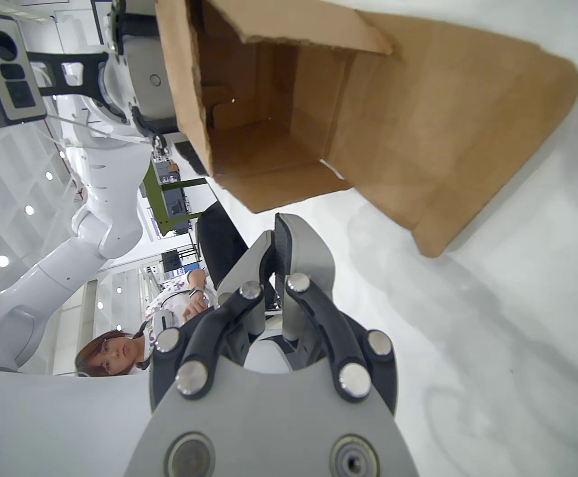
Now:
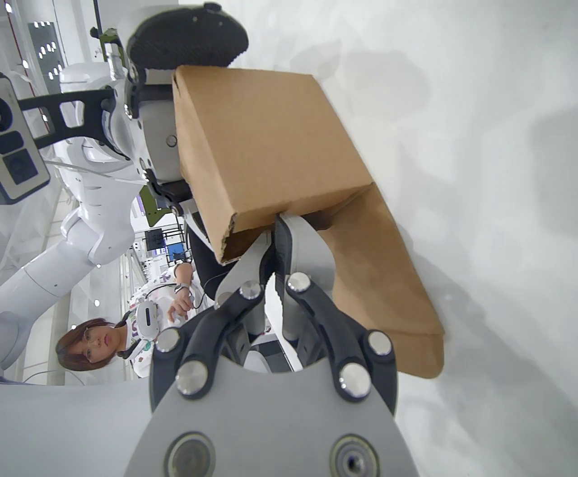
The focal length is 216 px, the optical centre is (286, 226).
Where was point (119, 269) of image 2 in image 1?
[139, 293]
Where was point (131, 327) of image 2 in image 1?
[148, 337]
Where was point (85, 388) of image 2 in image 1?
[95, 380]
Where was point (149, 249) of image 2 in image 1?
[166, 271]
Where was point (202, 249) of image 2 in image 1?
[211, 249]
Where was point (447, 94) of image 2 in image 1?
out of view
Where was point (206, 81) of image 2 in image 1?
out of view
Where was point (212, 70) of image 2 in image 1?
out of view
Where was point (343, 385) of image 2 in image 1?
on the gripper
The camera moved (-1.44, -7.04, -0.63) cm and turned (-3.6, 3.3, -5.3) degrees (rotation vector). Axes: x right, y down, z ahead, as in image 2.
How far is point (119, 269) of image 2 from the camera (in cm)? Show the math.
In image 1: (139, 293)
Lens distortion: too large to triangulate
Depth ≈ 511.9 cm
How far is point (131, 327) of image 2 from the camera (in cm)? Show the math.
In image 1: (148, 337)
Lens distortion: too large to triangulate
Depth ≈ 84.4 cm
